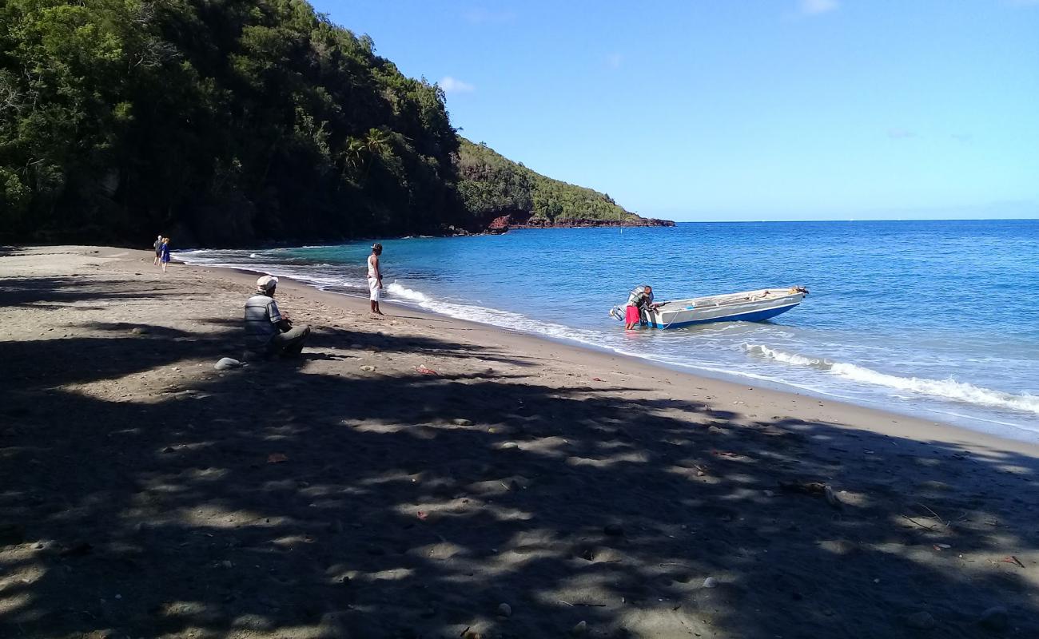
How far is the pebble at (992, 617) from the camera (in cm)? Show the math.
Edge pixels: (978, 620), (1009, 620)
True span ≈ 16.4 cm
Span in the image = 1009 - 978 = 31 px
Focal length ≈ 700 px
Distance from the camera = focal length · true span / span in the image = 700 · 16.4 / 31 = 370.3 cm
